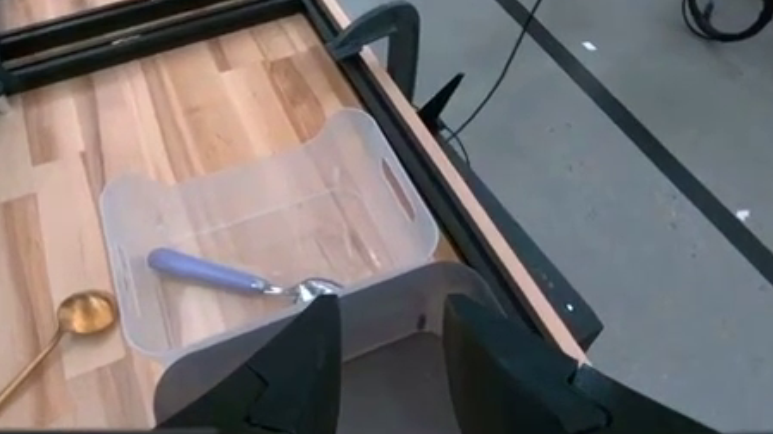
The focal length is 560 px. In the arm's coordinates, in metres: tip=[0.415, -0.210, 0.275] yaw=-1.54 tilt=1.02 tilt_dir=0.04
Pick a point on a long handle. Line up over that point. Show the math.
Long handle: pixel (169, 260)
Where the gripper would land: below the picture
Gap right in the picture ~ -0.149 m
Gap up in the picture ~ 0.178 m
Picture right, in the arm's axes = (cos(yaw), sin(yaw)) = (cos(-1.54), sin(-1.54)) = (0.031, -1.000)
Picture up, in the arm's axes = (-sin(yaw), cos(yaw)) = (1.000, 0.031)
Move = gap right * picture right + gap up * picture up = -0.149 * (0.031, -1.000) + 0.178 * (1.000, 0.031) = (0.173, 0.155) m
Target = tip + move = (0.415, -0.210) + (0.173, 0.155) = (0.588, -0.055) m
Length of the move = sqrt(0.173**2 + 0.155**2) = 0.232 m
Lined up already (within 0.02 m)? 0.232 >= 0.02, so no
